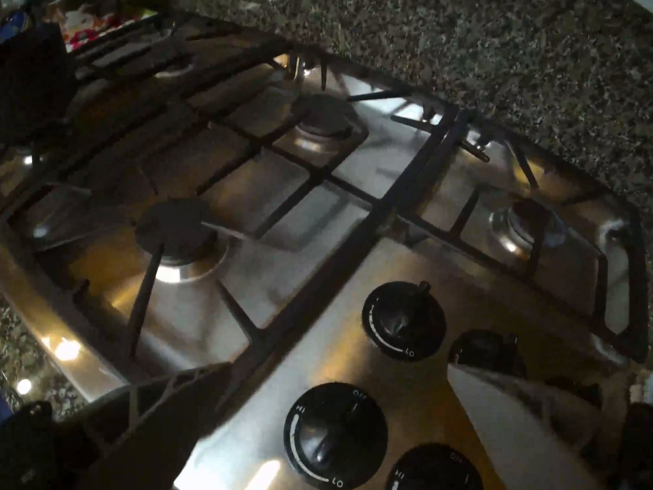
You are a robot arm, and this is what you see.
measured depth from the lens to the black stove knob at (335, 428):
7.8in
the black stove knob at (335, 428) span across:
2.7in
